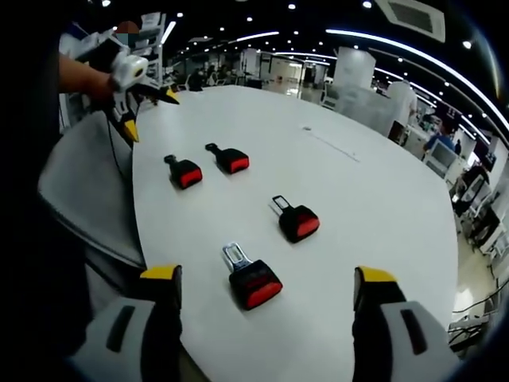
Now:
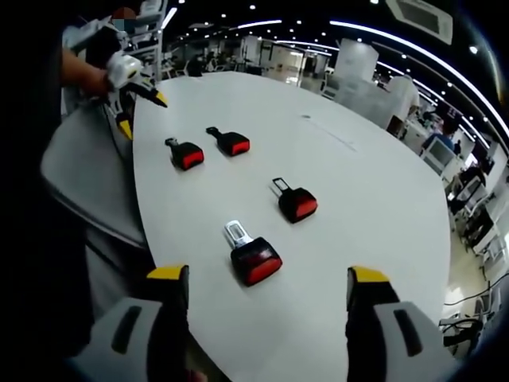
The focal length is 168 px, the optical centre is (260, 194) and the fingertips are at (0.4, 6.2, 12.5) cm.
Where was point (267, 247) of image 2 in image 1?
[267, 271]
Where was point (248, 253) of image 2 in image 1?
[247, 277]
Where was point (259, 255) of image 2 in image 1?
[259, 278]
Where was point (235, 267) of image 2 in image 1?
[233, 290]
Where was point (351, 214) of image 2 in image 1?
[355, 229]
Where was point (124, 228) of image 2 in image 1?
[123, 249]
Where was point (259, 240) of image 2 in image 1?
[258, 263]
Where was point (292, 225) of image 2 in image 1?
[293, 245]
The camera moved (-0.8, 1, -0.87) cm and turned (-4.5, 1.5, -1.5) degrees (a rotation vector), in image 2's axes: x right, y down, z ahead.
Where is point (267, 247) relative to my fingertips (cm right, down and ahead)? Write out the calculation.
Same point in image 1: (267, 271)
Lens distortion: small
Without the rotation = (267, 271) rotated by (4.5, -1.5, 1.5) degrees = (261, 256)
Shift in y = 256 − 247 = 9 px, too small to triangulate
Depth ≈ 19.5 cm
Right of the camera ≈ 0.9 cm
Down from the camera ≈ 6.4 cm
From the fingertips = (right, down, depth) − fingertips = (0.9, 6.4, 19.5) − (0.4, 6.2, 12.5) = (0.5, 0.2, 7.0) cm
Between the fingers? no
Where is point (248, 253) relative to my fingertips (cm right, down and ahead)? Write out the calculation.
Same point in image 1: (247, 277)
Lens distortion: small
Without the rotation = (247, 277) rotated by (4.5, -1.5, 1.5) degrees = (241, 261)
Shift in y = 261 − 253 = 8 px, too small to triangulate
Depth ≈ 18.7 cm
Right of the camera ≈ -1.4 cm
Down from the camera ≈ 6.9 cm
From the fingertips = (right, down, depth) − fingertips = (-1.4, 6.9, 18.7) − (0.4, 6.2, 12.5) = (-1.8, 0.7, 6.2) cm
Between the fingers? no
